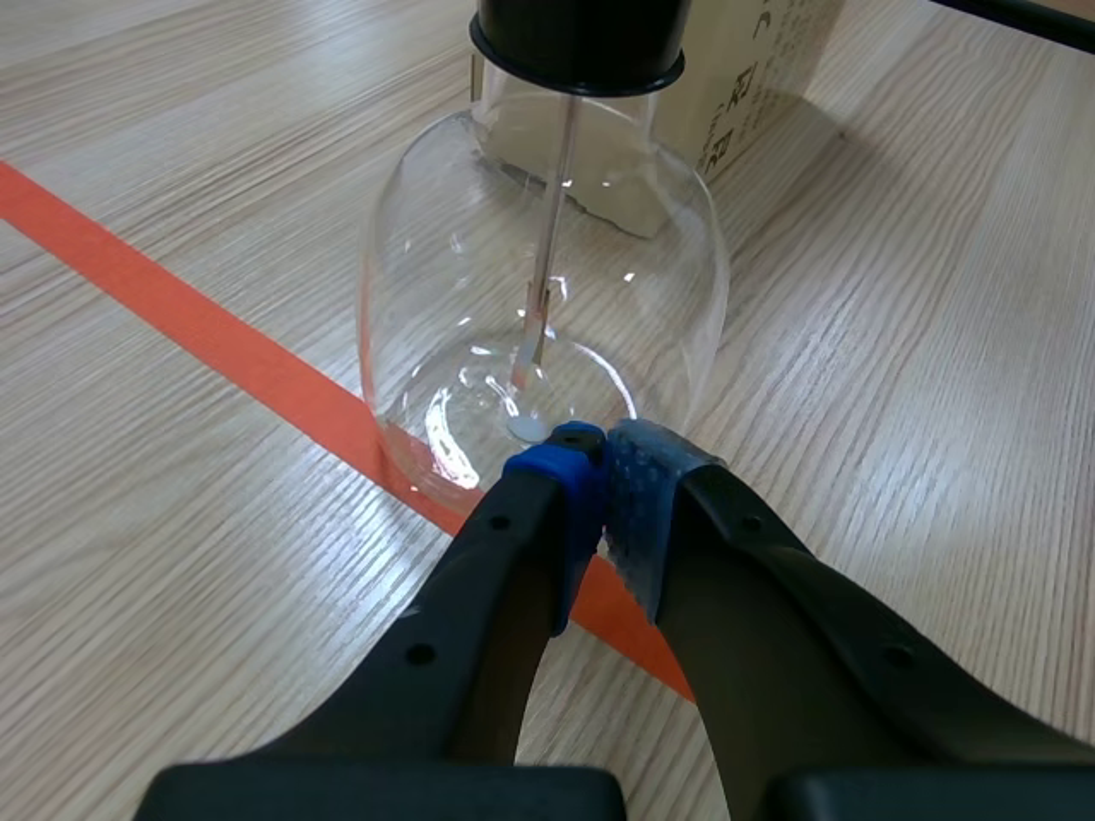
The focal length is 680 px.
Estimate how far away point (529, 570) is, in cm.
9.8
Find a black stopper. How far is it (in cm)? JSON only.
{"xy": [575, 47], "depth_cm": 10.9}
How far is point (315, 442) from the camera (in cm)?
20.1
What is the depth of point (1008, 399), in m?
0.244
